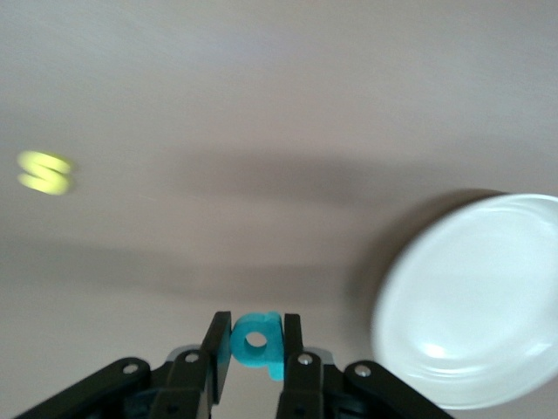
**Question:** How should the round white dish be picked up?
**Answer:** Grip it by the rim

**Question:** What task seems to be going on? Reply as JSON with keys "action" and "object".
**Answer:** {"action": "picking up or moving", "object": "small cyan piece with a round hole"}

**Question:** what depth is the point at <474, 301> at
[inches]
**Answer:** 11 inches

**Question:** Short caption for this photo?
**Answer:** Gripper holding a cyan piece near a white dish

